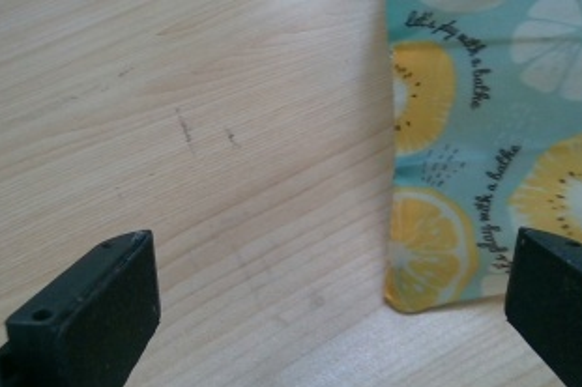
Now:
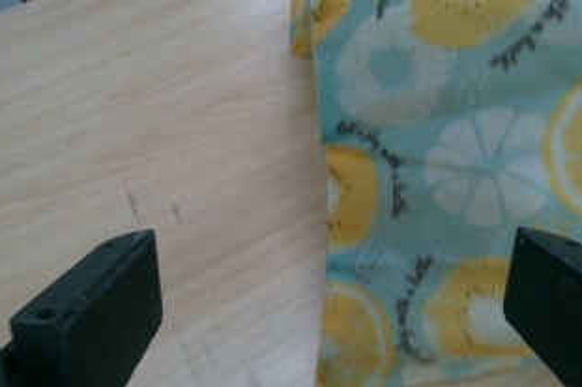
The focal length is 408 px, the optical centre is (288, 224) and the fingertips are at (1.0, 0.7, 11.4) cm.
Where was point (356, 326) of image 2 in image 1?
[431, 228]
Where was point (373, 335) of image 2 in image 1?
[451, 236]
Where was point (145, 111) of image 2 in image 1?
[196, 45]
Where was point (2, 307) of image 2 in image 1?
[59, 225]
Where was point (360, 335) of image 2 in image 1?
[436, 237]
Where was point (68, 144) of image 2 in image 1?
[119, 78]
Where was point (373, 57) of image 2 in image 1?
out of view
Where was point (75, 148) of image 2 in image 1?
[127, 81]
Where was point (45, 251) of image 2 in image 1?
[100, 175]
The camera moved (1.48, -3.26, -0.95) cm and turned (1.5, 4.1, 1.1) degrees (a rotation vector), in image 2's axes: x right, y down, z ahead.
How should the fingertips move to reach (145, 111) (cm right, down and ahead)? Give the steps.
Same point in image 1: (196, 45)
Lens distortion: small
Without the rotation = (196, 45) rotated by (-1.5, -4.1, -1.1) degrees = (163, 56)
Shift in y = 56 - 111 = -55 px
Pixels from centre = 56 - 224 = -168 px
Depth = (focal length * move down - pixels from centre * move ahead) / shift = (408 * (-3.26) - (-168) * (-0.95)) / (-55) = (-1330.08 - 159.6) / (-55) = -1489.68 / (-55) = 27.1 cm
Right of the camera = (x - centre x) * depth / focal length = (145 - 288) * 27.1 / 408 = -9.5 cm
Down from the camera = (y - centre y) * depth / focal length = (111 - 224) * 27.1 / 408 = -7.5 cm
From the fingertips = (right, down, depth) - fingertips = (-9.5, -7.5, 27.1) - (1.0, 0.7, 11.4) = (-10.5, -8.2, 15.7) cm
Would closing now pinch that exact spot? no
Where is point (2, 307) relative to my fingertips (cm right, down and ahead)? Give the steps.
Same point in image 1: (59, 225)
Lens distortion: small
Without the rotation = (59, 225) rotated by (-1.5, -4.1, -1.1) degrees = (19, 241)
Shift in y = 241 - 307 = -66 px
Pixels from centre = 241 - 224 = 17 px
Depth = (focal length * move down - pixels from centre * move ahead) / shift = (408 * (-3.26) - 17 * (-0.95)) / (-66) = (-1330.08 - (-16.15)) / (-66) = -1313.93 / (-66) = 19.9 cm
Right of the camera = (x - centre x) * depth / focal length = (2 - 288) * 19.9 / 408 = -13.9 cm
Down from the camera = (y - centre y) * depth / focal length = (307 - 224) * 19.9 / 408 = 4.0 cm
From the fingertips = (right, down, depth) - fingertips = (-13.9, 4.0, 19.9) - (1.0, 0.7, 11.4) = (-14.9, 3.3, 8.5) cm
Would closing now pinch that exact spot? no
